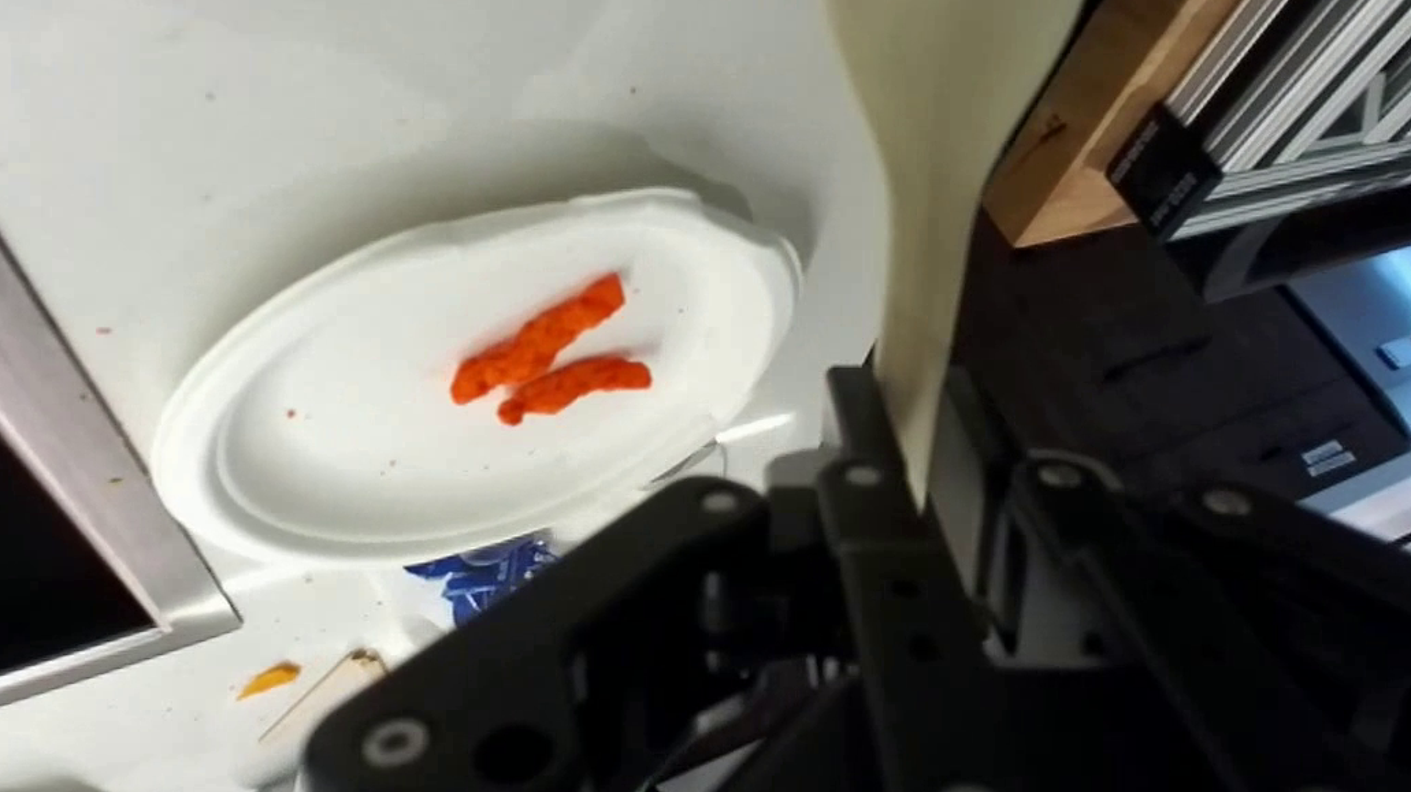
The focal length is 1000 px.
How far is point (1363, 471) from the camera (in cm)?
158.8
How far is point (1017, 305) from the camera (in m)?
1.649
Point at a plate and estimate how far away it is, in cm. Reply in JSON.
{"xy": [353, 478], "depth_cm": 25.3}
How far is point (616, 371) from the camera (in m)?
0.255
